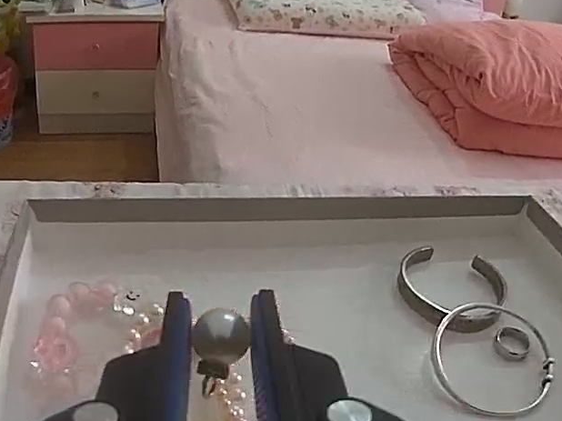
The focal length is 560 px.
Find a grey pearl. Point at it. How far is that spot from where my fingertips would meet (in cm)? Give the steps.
Where the fingertips would meet: at (219, 319), depth ≈ 13.1 cm
Grey pearl: at (220, 333), depth ≈ 12.1 cm
Forward = object depth - fingertip depth = 12.1 - 13.1 = -1.0 cm
Right of the fingertips ≈ 0.0 cm
Down from the fingertips ≈ 0.1 cm
Distance = sqrt(forward^2 + right^2 + down^2) = sqrt((-1.0)^2 + 0.0^2 + 0.1^2) = 1.0 cm
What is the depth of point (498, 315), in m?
0.276
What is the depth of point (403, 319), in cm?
27.8
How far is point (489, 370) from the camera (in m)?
0.248
